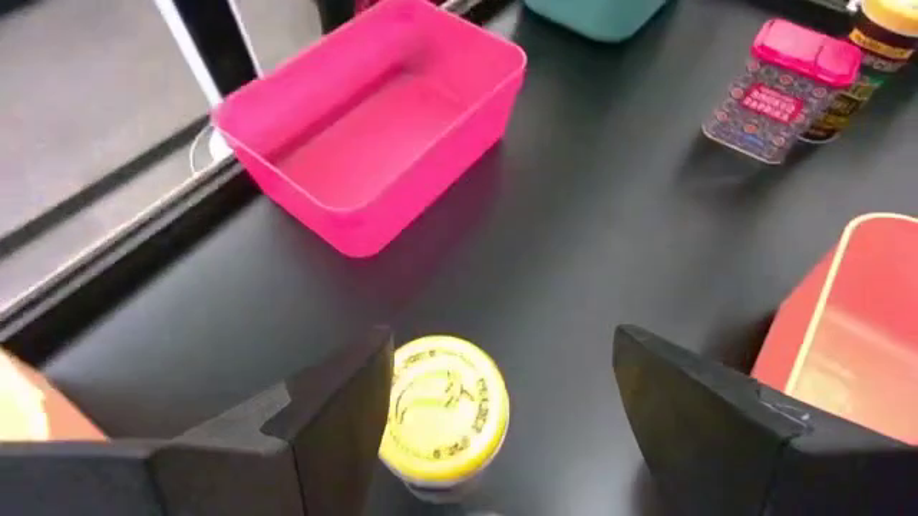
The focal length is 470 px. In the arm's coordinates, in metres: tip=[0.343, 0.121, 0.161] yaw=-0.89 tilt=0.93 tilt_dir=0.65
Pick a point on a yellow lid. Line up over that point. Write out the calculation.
Yellow lid: at (445, 432)
Going straight down, the gripper lands at: (485, 410)
Gap right in the image ≈ -0.013 m
Gap up in the image ≈ -0.007 m
Image right, in the arm's axes = (cos(yaw), sin(yaw)) = (cos(-0.89), sin(-0.89)) = (0.629, -0.777)
Image up, in the arm's axes = (-sin(yaw), cos(yaw)) = (0.777, 0.629)
Move = gap right * image right + gap up * image up = -0.013 * (0.629, -0.777) + (-0.007) * (0.777, 0.629) = (-0.014, 0.006) m
Target = tip + move = (0.343, 0.121) + (-0.014, 0.006) = (0.329, 0.127) m
Length of the move = sqrt((-0.014)^2 + 0.006^2) = 0.015 m
Lined up before moving (within 0.02 m)? 0.015 < 0.02, so yes
